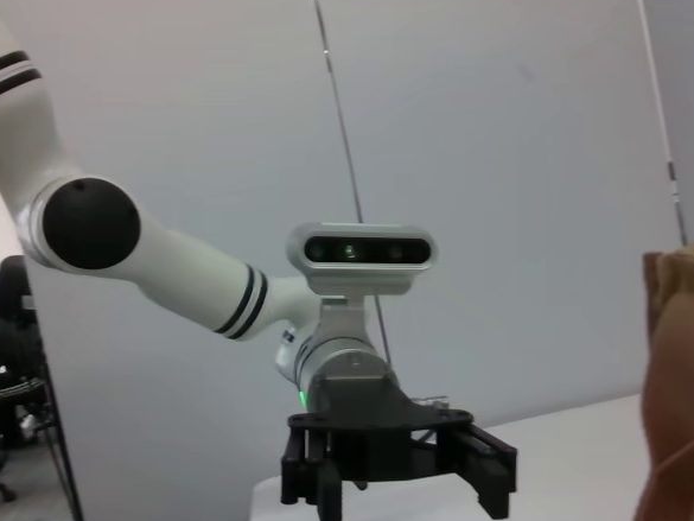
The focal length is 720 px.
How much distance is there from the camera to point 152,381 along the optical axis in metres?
0.857

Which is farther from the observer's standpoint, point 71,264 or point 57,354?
point 57,354

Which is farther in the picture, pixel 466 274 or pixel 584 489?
pixel 466 274

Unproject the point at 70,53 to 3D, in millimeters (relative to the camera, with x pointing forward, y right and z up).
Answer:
(837, -315, 236)

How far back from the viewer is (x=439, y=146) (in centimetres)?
89.5

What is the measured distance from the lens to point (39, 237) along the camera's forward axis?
0.447m

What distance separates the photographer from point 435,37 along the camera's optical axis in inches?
35.10

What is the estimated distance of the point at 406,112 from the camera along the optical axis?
88.9 centimetres

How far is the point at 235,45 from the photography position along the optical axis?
2.824ft

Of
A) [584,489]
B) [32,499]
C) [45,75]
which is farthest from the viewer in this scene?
[32,499]

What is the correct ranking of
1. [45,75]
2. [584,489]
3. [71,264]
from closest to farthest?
[71,264] < [584,489] < [45,75]

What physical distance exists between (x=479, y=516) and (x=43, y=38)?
0.692m

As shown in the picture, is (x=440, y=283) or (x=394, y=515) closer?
(x=394, y=515)

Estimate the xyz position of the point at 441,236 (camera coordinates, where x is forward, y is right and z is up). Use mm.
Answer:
(898, 119, 30)

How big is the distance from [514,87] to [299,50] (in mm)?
271

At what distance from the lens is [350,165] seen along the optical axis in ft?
2.892

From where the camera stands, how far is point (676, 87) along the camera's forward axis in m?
0.903

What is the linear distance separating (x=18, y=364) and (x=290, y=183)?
3594 mm

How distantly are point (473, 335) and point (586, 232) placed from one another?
198mm

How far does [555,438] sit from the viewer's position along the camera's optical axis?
2.571ft

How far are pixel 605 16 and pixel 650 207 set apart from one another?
0.818 ft

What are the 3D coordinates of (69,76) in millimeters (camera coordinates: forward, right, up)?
(837, -317, 210)

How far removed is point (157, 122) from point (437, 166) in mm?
340
